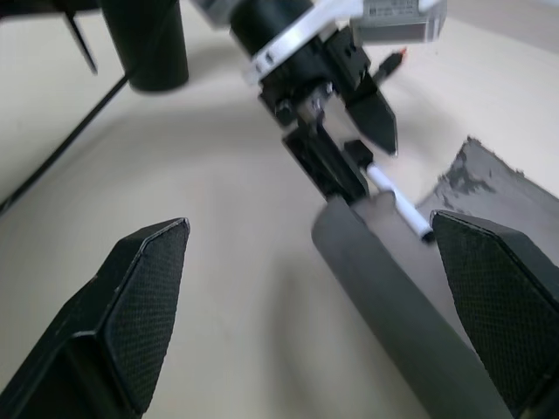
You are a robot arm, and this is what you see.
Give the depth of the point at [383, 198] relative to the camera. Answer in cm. Maybe 21.7 centimetres.
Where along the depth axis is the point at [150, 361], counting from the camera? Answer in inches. It's 2.8 inches away.
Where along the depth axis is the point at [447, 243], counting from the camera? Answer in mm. The camera is 94 millimetres from the point at [447, 243].
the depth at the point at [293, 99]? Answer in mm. About 186 millimetres from the camera.
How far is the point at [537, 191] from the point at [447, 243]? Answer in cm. I get 16.9 centimetres.
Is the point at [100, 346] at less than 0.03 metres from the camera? no
